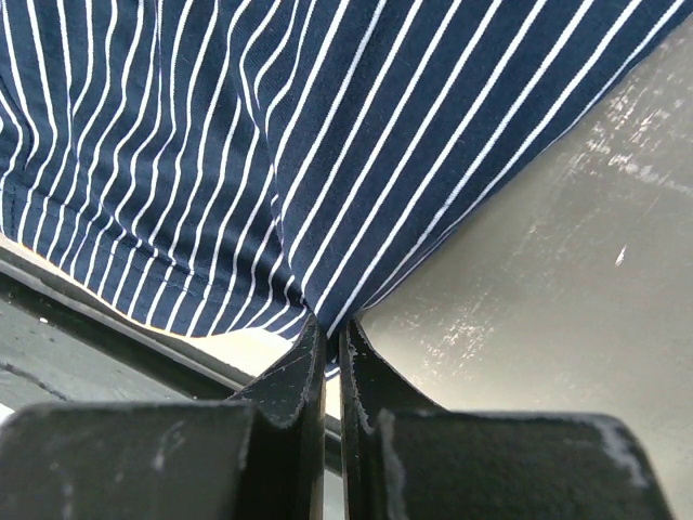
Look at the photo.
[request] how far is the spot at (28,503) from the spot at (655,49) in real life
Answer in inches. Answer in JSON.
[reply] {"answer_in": 4.6}
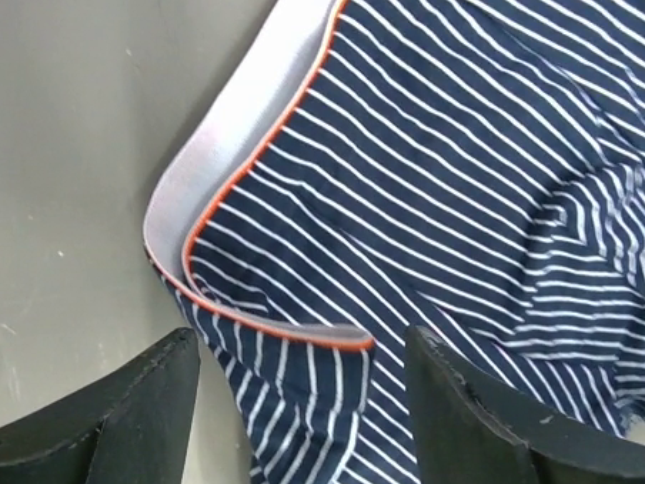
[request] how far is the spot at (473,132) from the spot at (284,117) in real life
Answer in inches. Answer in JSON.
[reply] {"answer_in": 2.8}
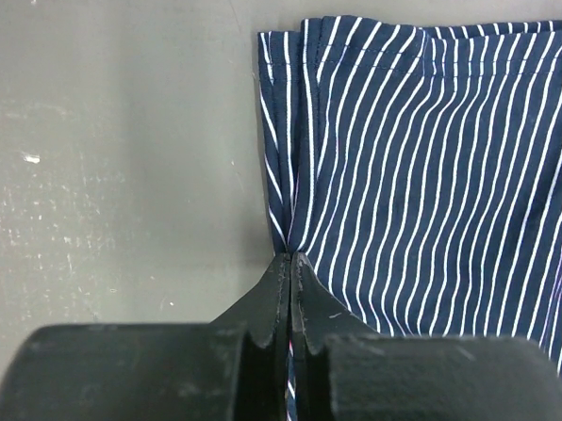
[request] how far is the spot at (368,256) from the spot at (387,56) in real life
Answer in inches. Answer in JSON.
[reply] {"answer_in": 3.2}
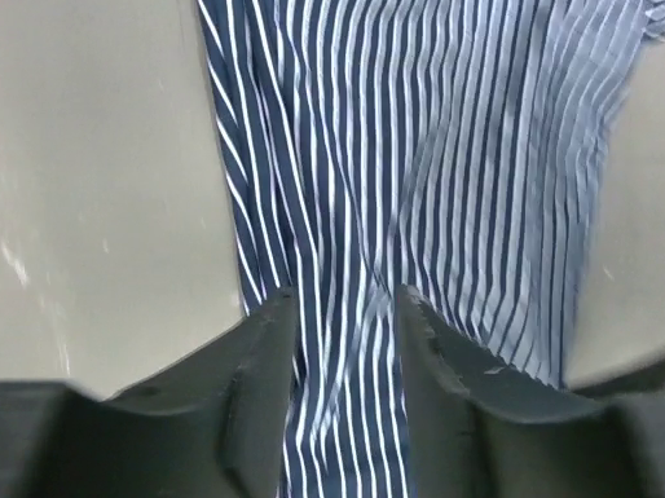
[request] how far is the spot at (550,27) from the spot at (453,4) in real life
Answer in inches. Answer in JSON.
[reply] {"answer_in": 2.2}
